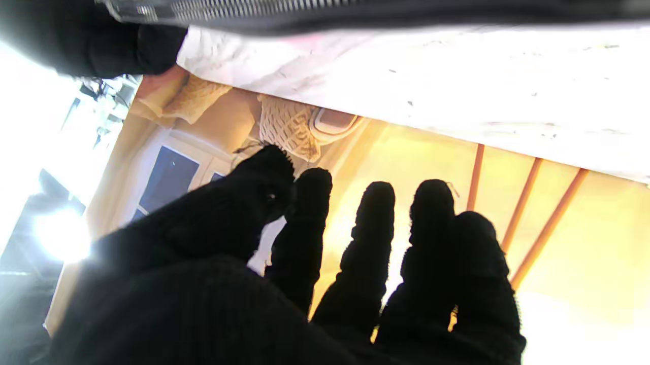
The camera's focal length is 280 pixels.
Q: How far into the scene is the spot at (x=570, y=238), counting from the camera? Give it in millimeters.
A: 409
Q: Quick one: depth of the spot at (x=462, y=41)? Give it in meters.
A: 0.282
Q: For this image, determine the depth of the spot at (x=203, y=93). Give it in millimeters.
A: 912
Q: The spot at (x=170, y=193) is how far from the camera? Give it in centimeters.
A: 84.2
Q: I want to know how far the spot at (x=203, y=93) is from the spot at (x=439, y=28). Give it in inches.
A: 32.8
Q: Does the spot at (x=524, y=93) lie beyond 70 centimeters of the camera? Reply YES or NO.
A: NO
